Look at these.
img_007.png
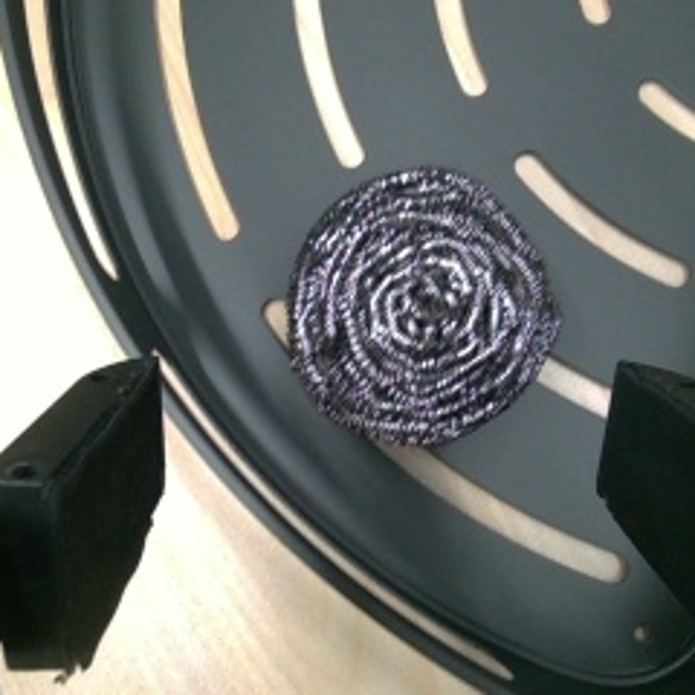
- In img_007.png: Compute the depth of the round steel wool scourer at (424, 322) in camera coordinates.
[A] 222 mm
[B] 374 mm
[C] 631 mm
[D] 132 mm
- [D] 132 mm
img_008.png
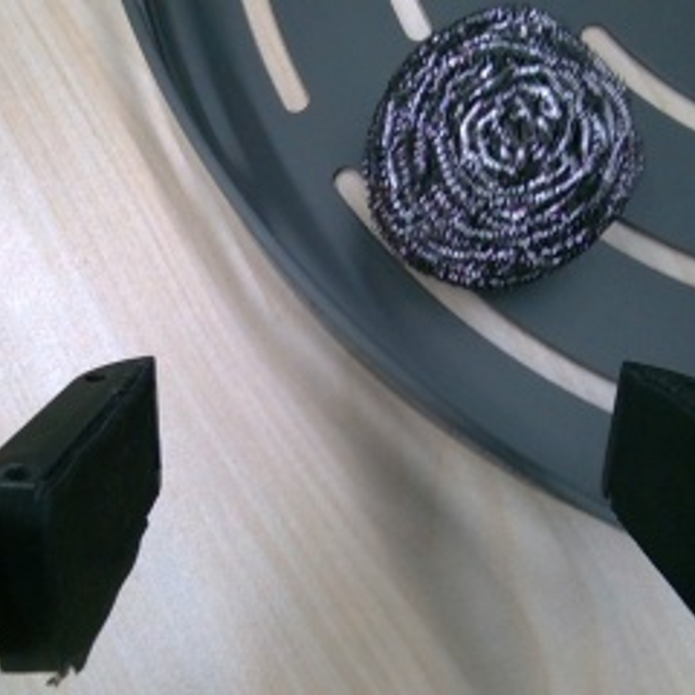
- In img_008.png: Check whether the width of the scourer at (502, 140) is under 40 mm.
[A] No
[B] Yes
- [A] No
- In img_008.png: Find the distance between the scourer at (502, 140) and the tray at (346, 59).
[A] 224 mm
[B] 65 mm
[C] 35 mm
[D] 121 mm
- [B] 65 mm
